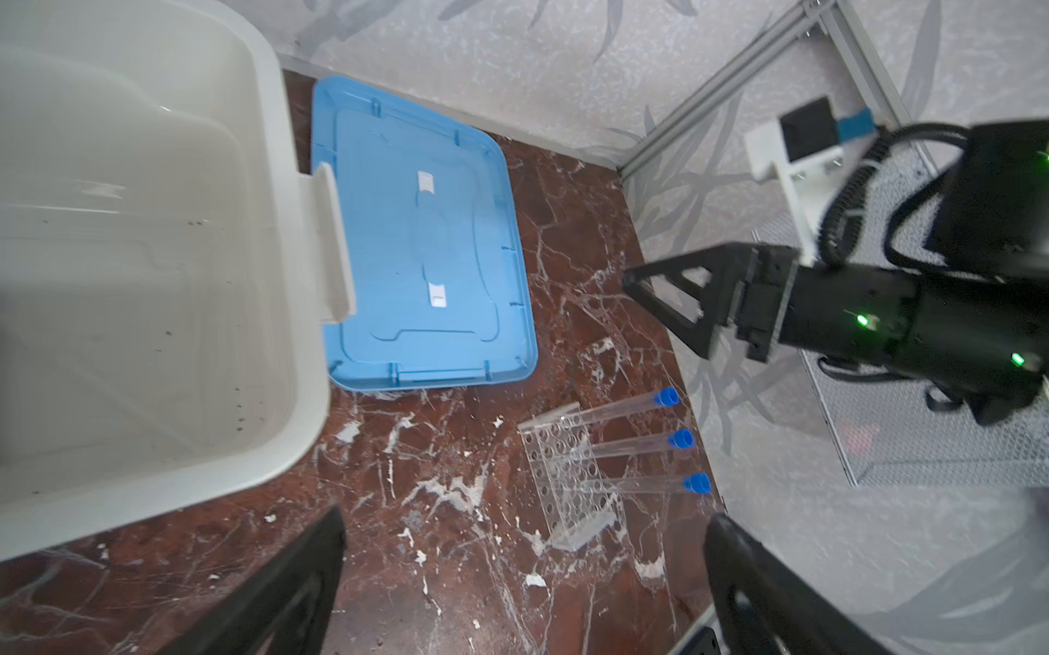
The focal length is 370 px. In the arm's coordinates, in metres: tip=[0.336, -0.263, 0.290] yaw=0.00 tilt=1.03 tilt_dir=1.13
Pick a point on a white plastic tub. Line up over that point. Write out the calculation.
White plastic tub: at (169, 296)
Going straight down, the gripper lands at: (318, 517)
Error right in the image ≈ -0.132 m
Error up in the image ≈ 0.145 m
Image right, in the arm's axes = (cos(yaw), sin(yaw)) = (cos(0.00), sin(0.00)) = (1.000, 0.000)
Image up, in the arm's axes = (-sin(yaw), cos(yaw)) = (0.000, 1.000)
Move = error right * image right + error up * image up = -0.132 * (1.000, 0.000) + 0.145 * (0.000, 1.000) = (-0.132, 0.145) m
Target = tip + move = (0.336, -0.263) + (-0.132, 0.145) = (0.204, -0.118) m
Distance to move = sqrt((-0.132)^2 + 0.145^2) = 0.196 m
Lined up to begin with (within 0.02 m)? 0.196 >= 0.02, so no
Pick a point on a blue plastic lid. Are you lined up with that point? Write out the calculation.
Blue plastic lid: at (697, 483)
Going straight down, the gripper lands at: (318, 517)
Error right in the image ≈ 0.282 m
Error up in the image ≈ 0.022 m
Image right, in the arm's axes = (cos(yaw), sin(yaw)) = (cos(0.00), sin(0.00)) = (1.000, 0.000)
Image up, in the arm's axes = (-sin(yaw), cos(yaw)) = (0.000, 1.000)
Move = error right * image right + error up * image up = 0.282 * (1.000, 0.000) + 0.022 * (0.000, 1.000) = (0.282, 0.022) m
Target = tip + move = (0.336, -0.263) + (0.282, 0.022) = (0.618, -0.241) m
Distance to move = sqrt(0.282^2 + 0.022^2) = 0.283 m
Lined up (within 0.02 m)? 0.283 >= 0.02, so no
